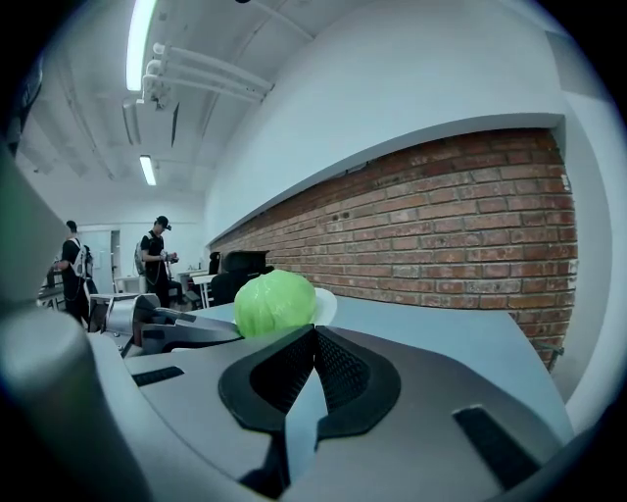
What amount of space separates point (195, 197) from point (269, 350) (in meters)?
4.913

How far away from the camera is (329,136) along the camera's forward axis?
0.620m

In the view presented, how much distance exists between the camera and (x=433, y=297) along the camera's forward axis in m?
0.475

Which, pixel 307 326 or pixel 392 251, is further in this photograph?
pixel 392 251

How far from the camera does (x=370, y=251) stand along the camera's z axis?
26.02 inches

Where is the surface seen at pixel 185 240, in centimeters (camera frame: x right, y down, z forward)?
(-349.5, -32.4, 322.9)

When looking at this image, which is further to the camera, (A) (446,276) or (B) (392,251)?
(B) (392,251)

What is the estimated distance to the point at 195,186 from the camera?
3177 mm

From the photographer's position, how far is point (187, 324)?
10.9 centimetres

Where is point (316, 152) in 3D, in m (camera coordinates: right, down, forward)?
(0.008, -0.521, 0.682)

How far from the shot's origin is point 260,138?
3.719 ft

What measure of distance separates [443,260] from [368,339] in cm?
58.0

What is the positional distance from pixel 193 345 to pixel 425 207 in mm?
718

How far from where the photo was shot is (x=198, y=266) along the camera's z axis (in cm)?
346.7

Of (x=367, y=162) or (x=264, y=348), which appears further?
(x=367, y=162)

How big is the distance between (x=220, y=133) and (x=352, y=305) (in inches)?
119.25

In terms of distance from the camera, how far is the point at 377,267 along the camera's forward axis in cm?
64.0
